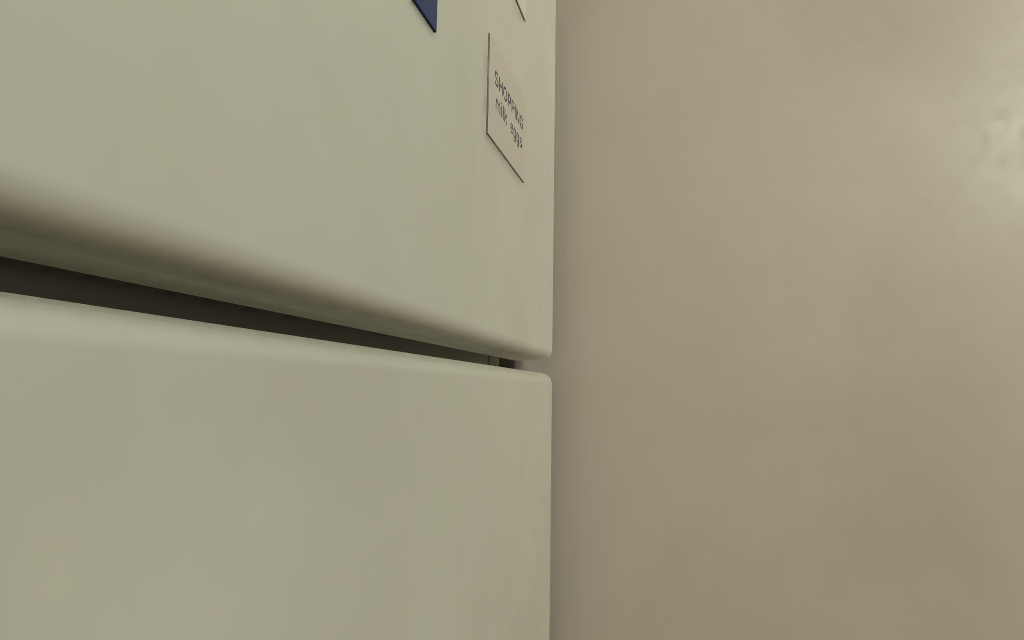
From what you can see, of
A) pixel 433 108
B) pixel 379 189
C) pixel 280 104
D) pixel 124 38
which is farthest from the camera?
pixel 433 108

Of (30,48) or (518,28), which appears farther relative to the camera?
(518,28)

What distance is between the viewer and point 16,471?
12.6 centimetres

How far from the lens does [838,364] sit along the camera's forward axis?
2.106 feet

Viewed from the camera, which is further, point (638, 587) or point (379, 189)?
point (638, 587)

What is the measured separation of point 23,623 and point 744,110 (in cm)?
75.1

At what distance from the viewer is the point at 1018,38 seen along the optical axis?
0.633 metres

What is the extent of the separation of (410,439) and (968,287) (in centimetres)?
61.5

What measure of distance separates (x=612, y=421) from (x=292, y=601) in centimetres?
52.2

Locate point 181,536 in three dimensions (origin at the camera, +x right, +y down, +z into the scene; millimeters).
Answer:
(-92, 61, 167)

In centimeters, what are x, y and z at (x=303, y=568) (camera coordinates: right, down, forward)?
(-7.7, 9.2, 22.1)

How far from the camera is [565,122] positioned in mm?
757

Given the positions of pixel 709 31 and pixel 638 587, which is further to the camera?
pixel 709 31

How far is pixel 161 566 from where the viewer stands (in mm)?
161

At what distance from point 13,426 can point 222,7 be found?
0.134m

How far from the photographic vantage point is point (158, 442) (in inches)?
6.31

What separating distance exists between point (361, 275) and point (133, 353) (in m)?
0.119

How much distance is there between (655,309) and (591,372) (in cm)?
10.5

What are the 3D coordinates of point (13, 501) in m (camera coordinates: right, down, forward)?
(-0.104, 0.038, 0.125)

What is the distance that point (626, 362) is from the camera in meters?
0.701

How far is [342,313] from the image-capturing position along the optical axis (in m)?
0.277

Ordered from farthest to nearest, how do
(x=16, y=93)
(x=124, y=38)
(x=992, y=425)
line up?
(x=992, y=425) > (x=124, y=38) > (x=16, y=93)

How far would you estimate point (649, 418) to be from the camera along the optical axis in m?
0.687
